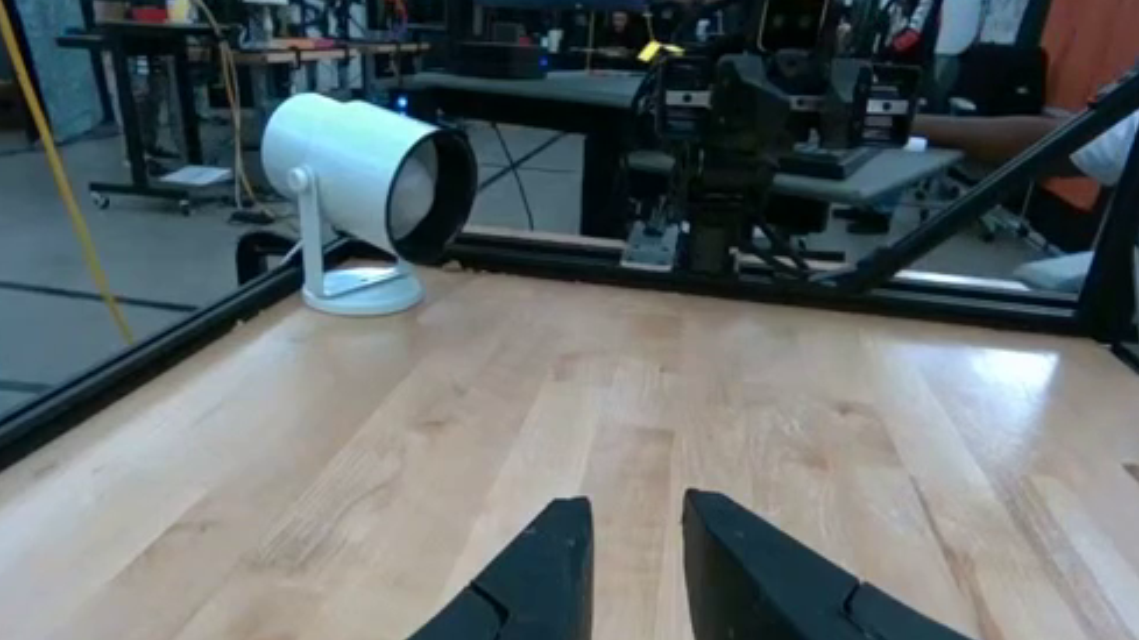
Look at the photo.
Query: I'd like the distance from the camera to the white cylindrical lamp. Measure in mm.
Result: 571 millimetres.
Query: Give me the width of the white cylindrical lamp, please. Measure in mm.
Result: 139 millimetres.
